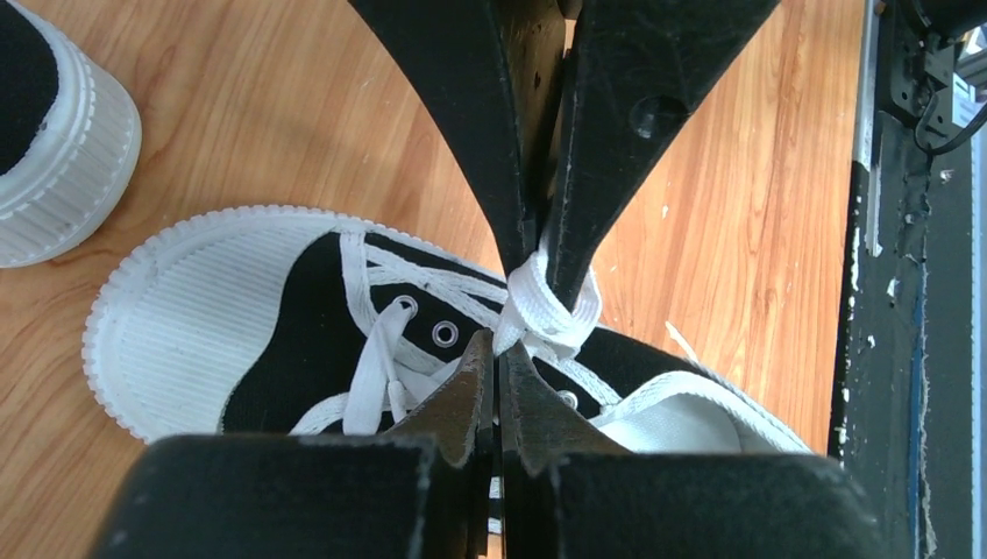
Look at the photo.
Was the camera aimed too far right to have the shoe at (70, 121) centred? Answer: Yes.
Which way should the camera pan to bring the shoe to the centre of the view, left or right? Answer: Left.
If you convert top-origin pixel y to y-up coordinates using y' = height - y, which has the smaller y', the shoe or the knot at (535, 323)? Answer: The knot.
